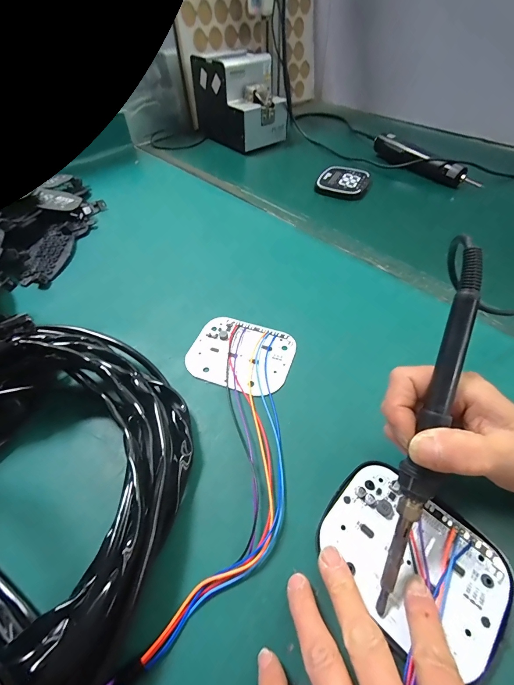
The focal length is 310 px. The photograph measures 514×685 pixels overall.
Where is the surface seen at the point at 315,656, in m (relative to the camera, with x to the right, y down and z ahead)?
(0.028, 0.152, 0.148)

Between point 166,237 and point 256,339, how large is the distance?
0.871 ft

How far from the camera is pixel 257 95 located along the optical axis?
2.076ft

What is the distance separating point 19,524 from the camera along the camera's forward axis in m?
0.222

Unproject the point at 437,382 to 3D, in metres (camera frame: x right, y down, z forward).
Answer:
(0.104, 0.023, 0.177)

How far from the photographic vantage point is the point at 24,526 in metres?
0.221

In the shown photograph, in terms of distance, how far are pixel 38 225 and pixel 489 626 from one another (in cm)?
66.7

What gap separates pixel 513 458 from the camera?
0.155 meters

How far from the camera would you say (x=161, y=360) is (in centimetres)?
31.1

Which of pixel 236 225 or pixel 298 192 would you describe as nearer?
pixel 236 225

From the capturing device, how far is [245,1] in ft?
2.292

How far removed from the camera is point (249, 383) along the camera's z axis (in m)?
0.290

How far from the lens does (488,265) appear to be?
1.870 ft

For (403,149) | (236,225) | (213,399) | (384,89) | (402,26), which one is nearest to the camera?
(213,399)

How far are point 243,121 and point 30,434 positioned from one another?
0.670 m

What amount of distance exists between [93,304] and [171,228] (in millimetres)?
186

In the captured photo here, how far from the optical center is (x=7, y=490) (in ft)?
0.777

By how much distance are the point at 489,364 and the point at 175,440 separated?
0.329 meters

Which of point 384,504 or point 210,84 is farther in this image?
point 210,84

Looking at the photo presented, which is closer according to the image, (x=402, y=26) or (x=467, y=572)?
(x=467, y=572)

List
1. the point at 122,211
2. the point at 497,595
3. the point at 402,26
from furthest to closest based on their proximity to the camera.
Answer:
1. the point at 402,26
2. the point at 122,211
3. the point at 497,595

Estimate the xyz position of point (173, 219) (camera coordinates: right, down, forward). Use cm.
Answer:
(-13.7, -20.2, 50.3)

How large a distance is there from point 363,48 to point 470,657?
1.180m
